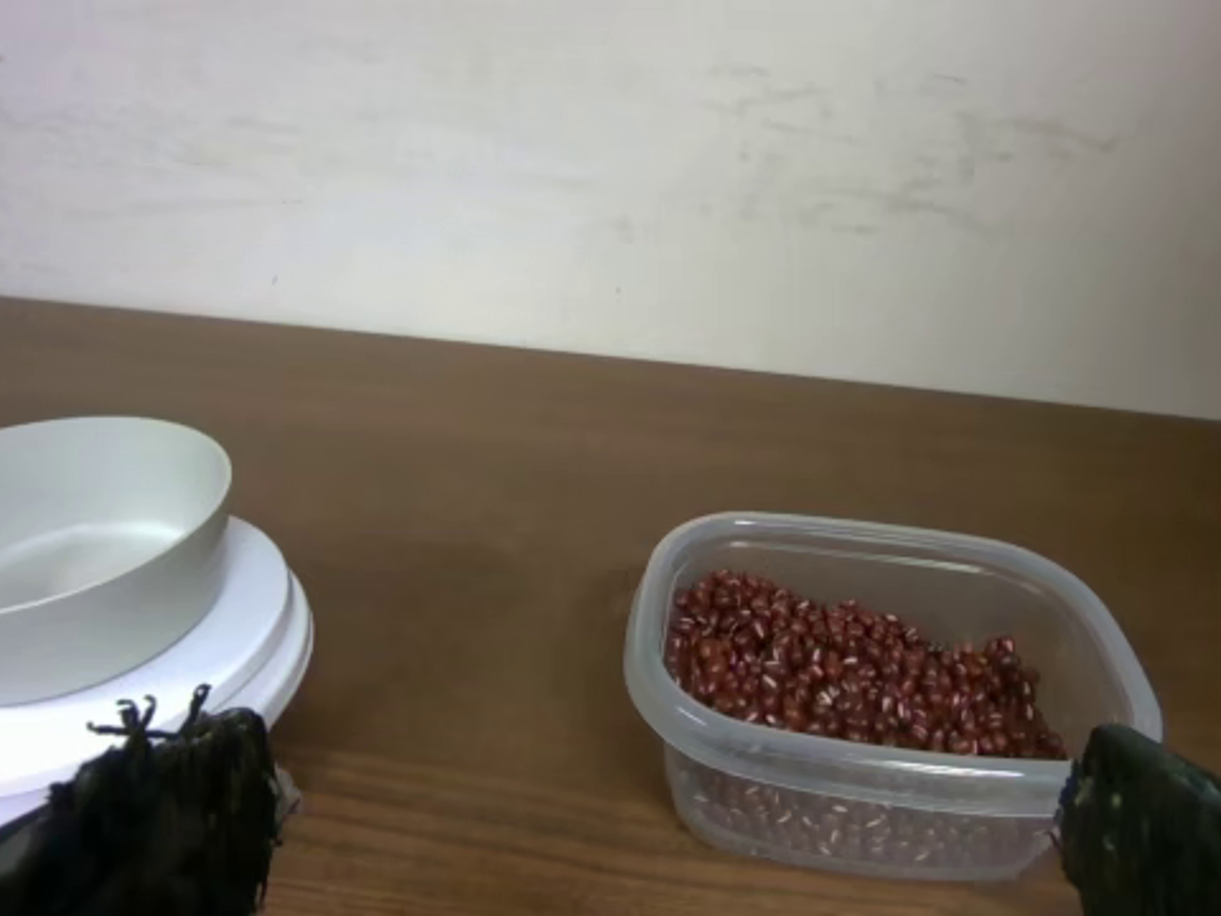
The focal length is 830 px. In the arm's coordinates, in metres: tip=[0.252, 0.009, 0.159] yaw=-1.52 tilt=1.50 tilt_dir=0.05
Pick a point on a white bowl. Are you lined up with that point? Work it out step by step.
White bowl: at (47, 520)
Spot straight below the gripper: below the picture
Offset right in the picture ≈ -0.240 m
Offset up in the picture ≈ 0.197 m
Picture right, in the arm's axes = (cos(yaw), sin(yaw)) = (cos(-1.52), sin(-1.52)) = (0.051, -0.999)
Picture up, in the arm's axes = (-sin(yaw), cos(yaw)) = (0.999, 0.051)
Move = offset right × picture right + offset up × picture up = -0.240 × (0.051, -0.999) + 0.197 × (0.999, 0.051) = (0.185, 0.250) m
New position = tip + move = (0.252, 0.009) + (0.185, 0.250) = (0.437, 0.259) m
Length of the move = √(0.185² + 0.250²) = 0.311 m
Lined up (within 0.02 m)? 0.311 ≥ 0.02, so no
